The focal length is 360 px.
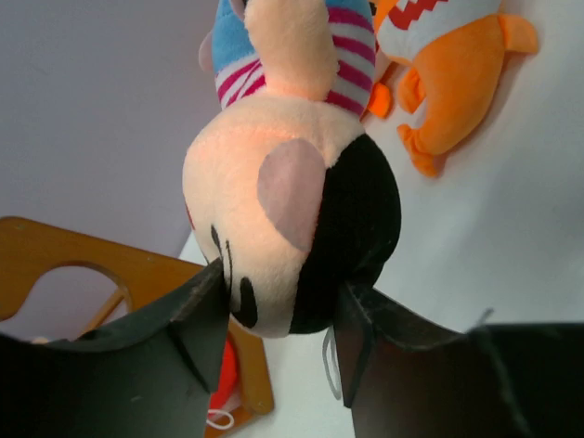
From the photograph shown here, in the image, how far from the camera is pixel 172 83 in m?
0.63

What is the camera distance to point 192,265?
1.542 feet

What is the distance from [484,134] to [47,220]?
2.134ft

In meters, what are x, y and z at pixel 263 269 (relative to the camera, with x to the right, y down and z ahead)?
(-0.009, 0.015, 0.111)

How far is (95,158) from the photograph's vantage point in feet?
1.99

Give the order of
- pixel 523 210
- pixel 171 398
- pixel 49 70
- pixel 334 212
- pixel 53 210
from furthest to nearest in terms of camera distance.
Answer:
pixel 53 210, pixel 49 70, pixel 523 210, pixel 334 212, pixel 171 398

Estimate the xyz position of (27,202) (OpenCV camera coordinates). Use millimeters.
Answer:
(-424, -26, 580)

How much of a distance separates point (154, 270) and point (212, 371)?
1.129 feet

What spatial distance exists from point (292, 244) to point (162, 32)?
61.3cm

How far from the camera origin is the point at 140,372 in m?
0.06

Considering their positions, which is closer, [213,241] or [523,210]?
[213,241]

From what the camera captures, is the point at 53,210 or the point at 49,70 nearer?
the point at 49,70

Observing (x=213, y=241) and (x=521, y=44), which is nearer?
(x=213, y=241)

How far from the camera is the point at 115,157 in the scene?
2.044 feet

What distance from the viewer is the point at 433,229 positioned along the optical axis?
0.35 metres

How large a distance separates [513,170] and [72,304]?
739mm

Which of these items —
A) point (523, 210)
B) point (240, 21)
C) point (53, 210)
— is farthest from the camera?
point (53, 210)

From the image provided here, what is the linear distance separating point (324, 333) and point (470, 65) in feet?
0.99

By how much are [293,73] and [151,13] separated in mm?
571

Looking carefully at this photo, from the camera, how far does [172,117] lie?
0.65 m

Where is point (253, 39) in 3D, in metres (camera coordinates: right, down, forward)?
(-0.013, -0.062, 0.126)

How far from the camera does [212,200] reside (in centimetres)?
12.3

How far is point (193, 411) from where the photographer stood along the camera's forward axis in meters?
0.09
